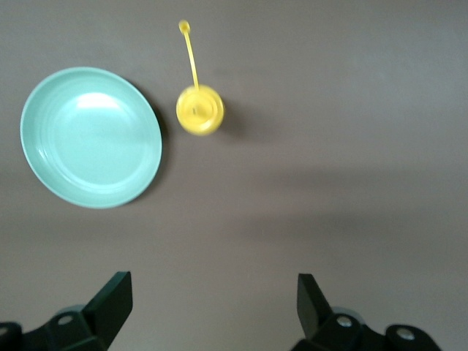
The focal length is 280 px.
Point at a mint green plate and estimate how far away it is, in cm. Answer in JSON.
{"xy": [91, 142], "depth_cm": 42.2}
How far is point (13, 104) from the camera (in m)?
0.412
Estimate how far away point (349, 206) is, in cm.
46.0
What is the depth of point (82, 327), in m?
0.099
